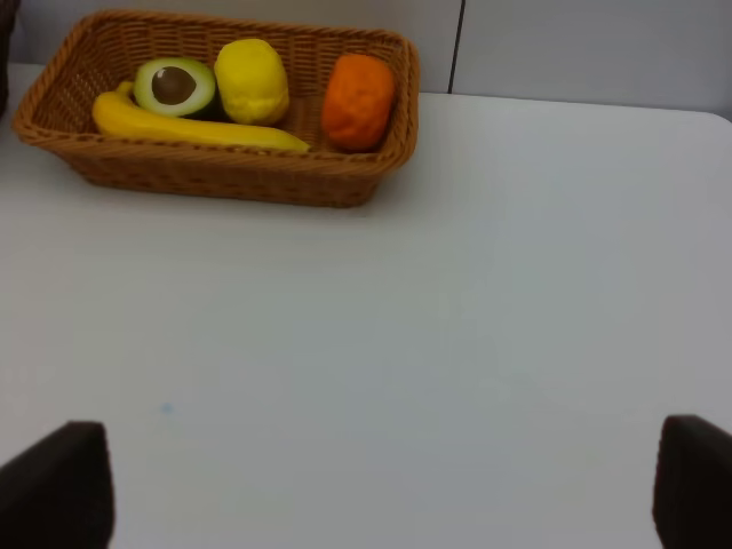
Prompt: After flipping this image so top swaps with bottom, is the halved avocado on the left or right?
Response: left

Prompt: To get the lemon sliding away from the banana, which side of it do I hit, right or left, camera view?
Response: left

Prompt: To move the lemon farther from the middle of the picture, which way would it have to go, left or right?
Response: left

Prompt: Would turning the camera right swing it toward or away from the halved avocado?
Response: away from

